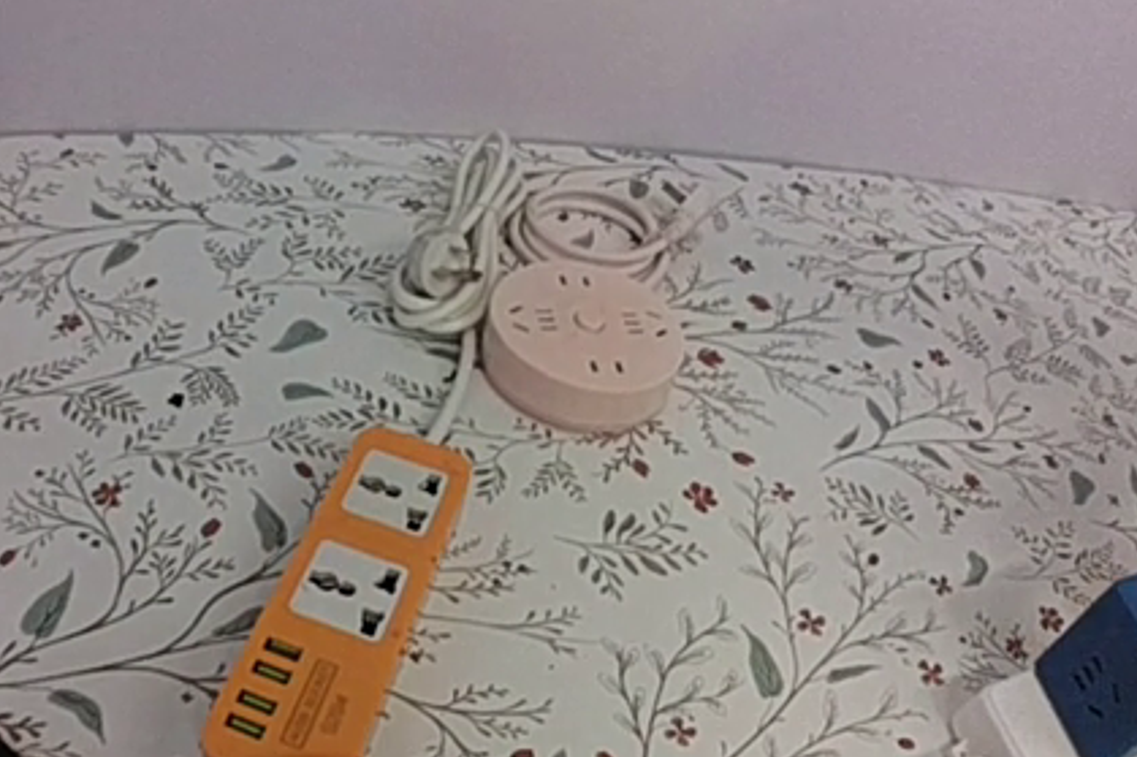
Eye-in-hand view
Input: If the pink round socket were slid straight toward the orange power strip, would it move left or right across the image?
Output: left
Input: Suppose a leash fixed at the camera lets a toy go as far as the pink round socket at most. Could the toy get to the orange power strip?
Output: yes
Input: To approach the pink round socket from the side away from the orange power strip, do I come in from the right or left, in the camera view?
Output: right
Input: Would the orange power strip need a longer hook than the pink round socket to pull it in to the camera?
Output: no
